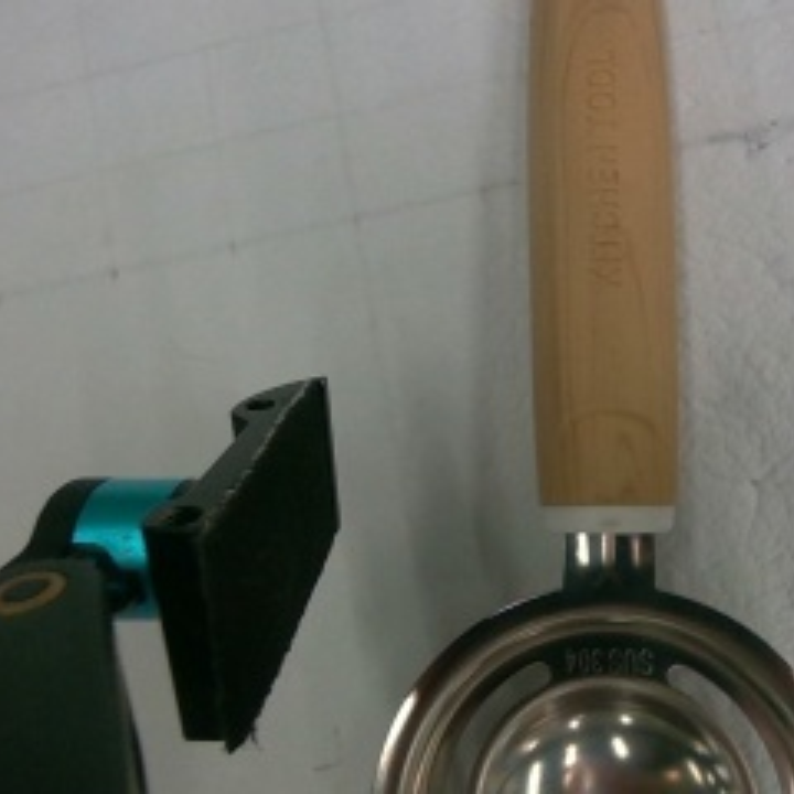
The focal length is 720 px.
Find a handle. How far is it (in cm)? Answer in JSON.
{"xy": [603, 249], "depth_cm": 10.9}
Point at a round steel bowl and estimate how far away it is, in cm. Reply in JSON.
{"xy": [613, 709], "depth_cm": 8.5}
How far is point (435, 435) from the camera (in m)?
0.126
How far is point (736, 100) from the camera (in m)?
0.127
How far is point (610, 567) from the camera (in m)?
0.091
